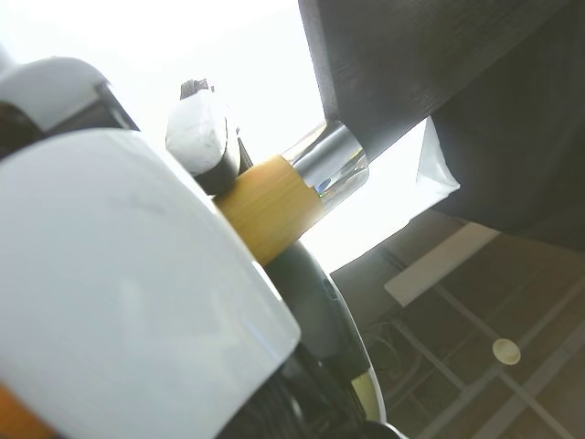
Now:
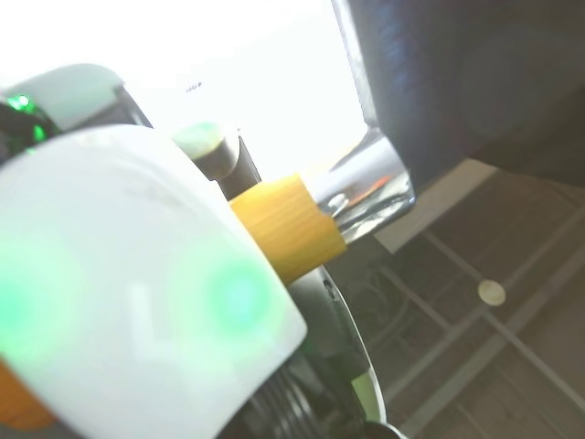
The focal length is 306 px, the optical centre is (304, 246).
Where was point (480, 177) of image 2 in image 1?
[489, 236]
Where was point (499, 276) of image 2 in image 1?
[514, 335]
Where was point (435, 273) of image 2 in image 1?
[448, 329]
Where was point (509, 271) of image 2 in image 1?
[523, 329]
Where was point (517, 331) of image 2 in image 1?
[536, 394]
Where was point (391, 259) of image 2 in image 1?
[403, 312]
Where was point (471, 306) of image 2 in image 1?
[485, 366]
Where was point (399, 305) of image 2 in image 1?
[412, 361]
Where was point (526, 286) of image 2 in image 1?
[543, 346]
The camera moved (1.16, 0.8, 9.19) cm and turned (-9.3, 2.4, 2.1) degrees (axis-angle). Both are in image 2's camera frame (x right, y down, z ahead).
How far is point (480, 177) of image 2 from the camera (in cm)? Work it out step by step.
In image 1: (489, 236)
Lens distortion: small
Without the rotation = (489, 236) rotated by (9.3, -2.4, -2.1) degrees = (474, 180)
Parallax in x = 474 - 480 = -6 px, too small to triangulate
Estimated depth ~ 218.1 cm
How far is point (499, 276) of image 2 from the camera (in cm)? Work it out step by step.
In image 1: (514, 335)
Lens distortion: too large to triangulate
Estimated depth ~ 209.1 cm
